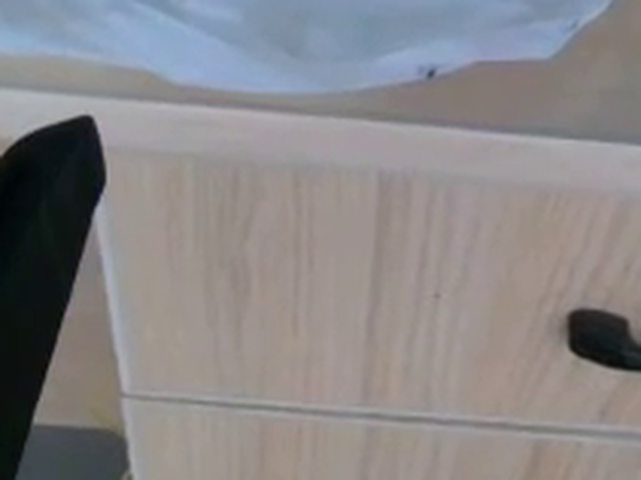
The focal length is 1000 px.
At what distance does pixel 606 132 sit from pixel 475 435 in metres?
0.154

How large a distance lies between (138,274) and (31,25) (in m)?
0.102

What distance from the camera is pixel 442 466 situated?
40.8 cm

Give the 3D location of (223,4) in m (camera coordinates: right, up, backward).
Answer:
(-0.023, 0.057, -0.243)

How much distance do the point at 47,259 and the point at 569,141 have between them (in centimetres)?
19.8

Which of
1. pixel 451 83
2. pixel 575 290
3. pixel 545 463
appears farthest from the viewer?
pixel 545 463

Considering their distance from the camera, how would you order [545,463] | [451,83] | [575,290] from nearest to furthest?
1. [451,83]
2. [575,290]
3. [545,463]

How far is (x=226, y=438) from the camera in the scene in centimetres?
40.7

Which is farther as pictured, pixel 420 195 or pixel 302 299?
pixel 302 299

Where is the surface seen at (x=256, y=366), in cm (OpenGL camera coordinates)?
(-2.2, -4.6, -37.1)

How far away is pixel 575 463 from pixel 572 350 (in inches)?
3.39

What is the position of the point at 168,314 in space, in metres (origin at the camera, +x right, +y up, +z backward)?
(-0.051, -0.025, -0.356)

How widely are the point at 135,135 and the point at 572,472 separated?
22.9 centimetres

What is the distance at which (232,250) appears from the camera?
0.330 meters

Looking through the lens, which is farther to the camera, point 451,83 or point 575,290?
point 575,290

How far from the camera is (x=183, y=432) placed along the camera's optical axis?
1.334ft

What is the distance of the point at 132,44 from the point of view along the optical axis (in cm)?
26.3

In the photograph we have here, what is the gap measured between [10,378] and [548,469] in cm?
33.4

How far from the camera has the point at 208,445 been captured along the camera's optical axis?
410 millimetres

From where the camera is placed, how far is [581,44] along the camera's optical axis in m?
0.315

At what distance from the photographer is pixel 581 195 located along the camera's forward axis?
0.974ft

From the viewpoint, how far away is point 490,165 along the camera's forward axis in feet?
0.942

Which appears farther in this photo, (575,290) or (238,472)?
(238,472)
